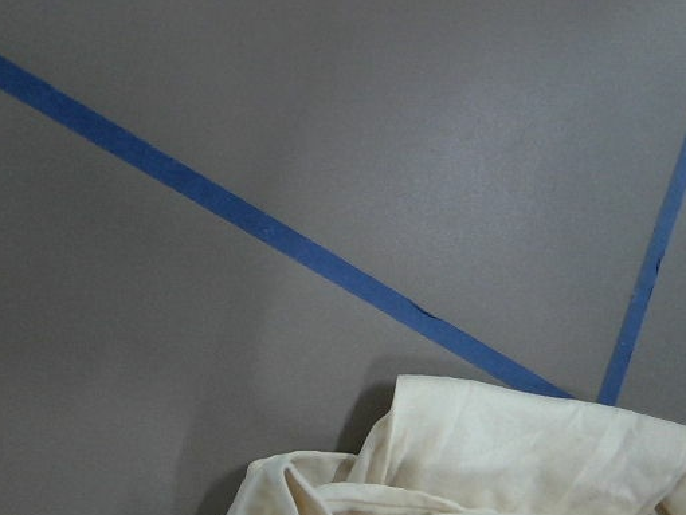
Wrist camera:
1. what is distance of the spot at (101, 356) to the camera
approx. 20.4 centimetres
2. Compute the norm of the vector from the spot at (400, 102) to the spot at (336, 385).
approx. 11.7 centimetres
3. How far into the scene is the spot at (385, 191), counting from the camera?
approx. 25.1 centimetres
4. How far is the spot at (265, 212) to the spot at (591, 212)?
approx. 14.9 centimetres
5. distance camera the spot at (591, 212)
approx. 28.5 centimetres
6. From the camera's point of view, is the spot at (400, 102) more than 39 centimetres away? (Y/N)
N
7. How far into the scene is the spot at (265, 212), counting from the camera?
approx. 23.2 centimetres
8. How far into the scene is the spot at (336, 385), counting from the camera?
approx. 23.2 centimetres
